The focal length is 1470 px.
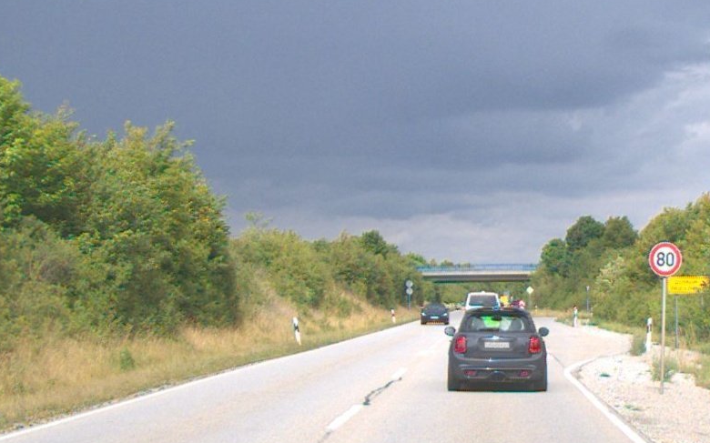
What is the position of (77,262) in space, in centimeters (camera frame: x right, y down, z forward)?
(-717, 104, 3945)

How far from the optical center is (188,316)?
168 feet

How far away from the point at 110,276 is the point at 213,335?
11.3 meters

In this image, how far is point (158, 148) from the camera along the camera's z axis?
50394 millimetres

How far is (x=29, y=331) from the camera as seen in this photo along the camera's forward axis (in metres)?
33.5

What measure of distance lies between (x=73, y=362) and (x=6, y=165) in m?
7.85

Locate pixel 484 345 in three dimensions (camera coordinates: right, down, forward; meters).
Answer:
(2.10, 1.91, 23.71)

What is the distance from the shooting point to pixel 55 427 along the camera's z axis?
1879 cm

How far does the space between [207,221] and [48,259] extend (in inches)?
604

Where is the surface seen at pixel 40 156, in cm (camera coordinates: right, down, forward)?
(-826, -163, 4033)

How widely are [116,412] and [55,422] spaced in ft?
5.13

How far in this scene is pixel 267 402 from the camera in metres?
22.7

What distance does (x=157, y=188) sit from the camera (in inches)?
1878

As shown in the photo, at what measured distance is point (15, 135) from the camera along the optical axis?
4035 centimetres

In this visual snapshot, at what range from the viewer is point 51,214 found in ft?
140

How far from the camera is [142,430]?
59.4 feet

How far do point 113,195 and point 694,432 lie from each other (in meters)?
26.8

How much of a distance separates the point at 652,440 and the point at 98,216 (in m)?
27.1
